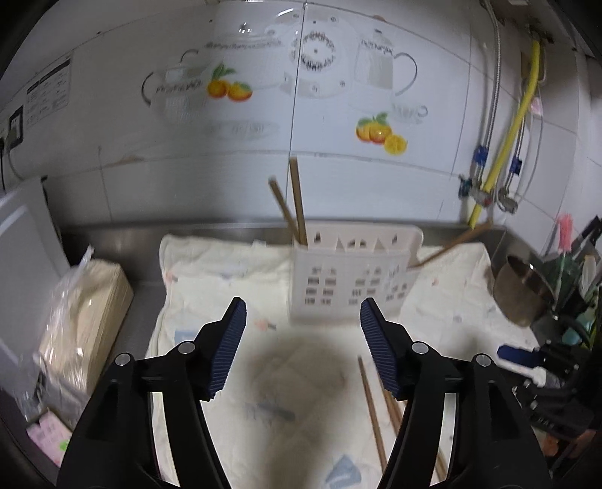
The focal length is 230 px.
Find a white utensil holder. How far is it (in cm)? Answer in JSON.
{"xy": [348, 262], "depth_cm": 26.9}
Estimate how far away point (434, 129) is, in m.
0.334
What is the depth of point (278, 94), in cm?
27.5
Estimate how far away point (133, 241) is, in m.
0.322
